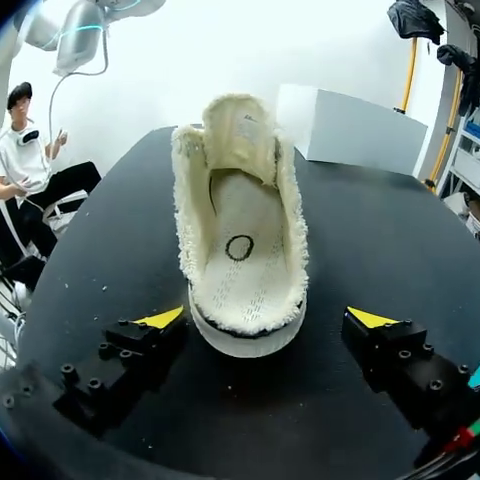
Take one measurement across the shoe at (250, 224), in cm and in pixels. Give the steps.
Actual size ≈ 7.6 cm
Edges: (177, 231), (304, 220)
Size in pixels = √((304 − 177)² + (231 − 220)²) = 127 px
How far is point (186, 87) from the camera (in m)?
1.044
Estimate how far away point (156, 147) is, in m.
0.402
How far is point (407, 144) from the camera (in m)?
0.362
